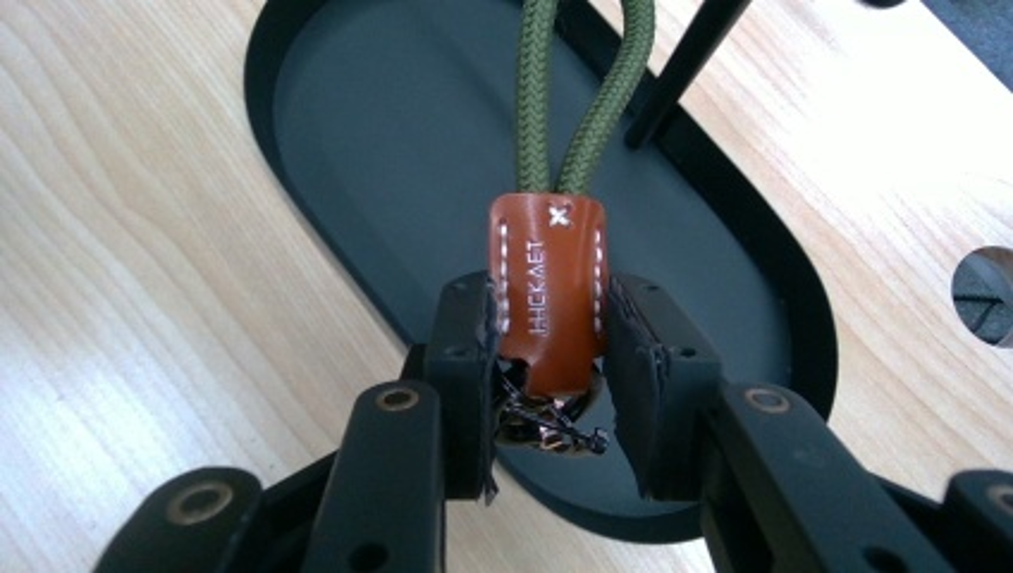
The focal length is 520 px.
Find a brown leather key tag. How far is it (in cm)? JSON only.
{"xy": [545, 225], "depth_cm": 10.0}
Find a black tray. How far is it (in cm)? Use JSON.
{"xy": [381, 75], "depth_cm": 25.1}
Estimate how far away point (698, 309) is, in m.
0.238
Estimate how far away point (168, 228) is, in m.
0.235
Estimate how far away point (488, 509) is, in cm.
22.2
